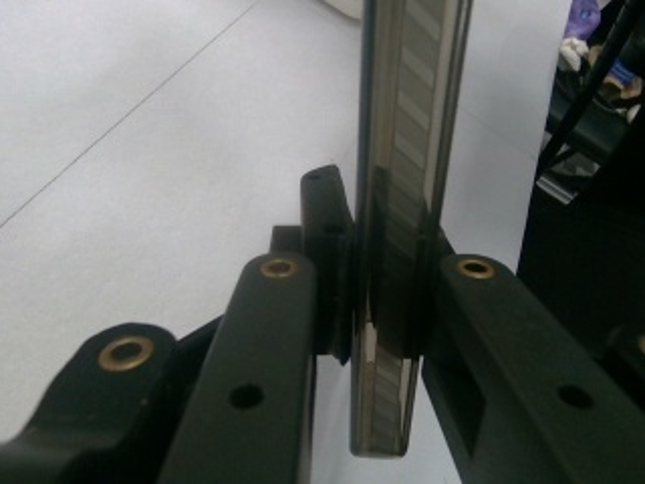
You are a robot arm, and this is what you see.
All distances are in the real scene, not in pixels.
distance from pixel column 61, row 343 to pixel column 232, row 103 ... 13.2 centimeters
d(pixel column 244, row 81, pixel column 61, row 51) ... 8.3 centimeters
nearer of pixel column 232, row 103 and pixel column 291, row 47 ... pixel column 232, row 103
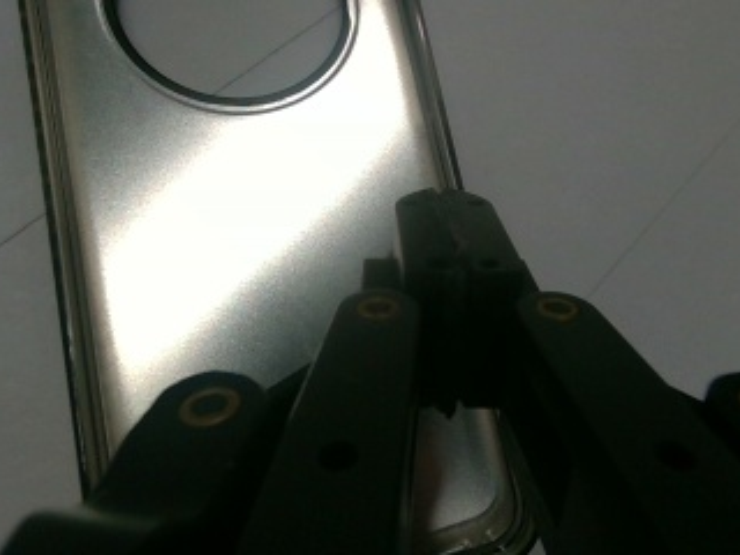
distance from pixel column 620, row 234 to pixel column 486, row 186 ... 3.6 centimeters
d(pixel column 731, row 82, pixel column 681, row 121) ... 2.3 centimeters
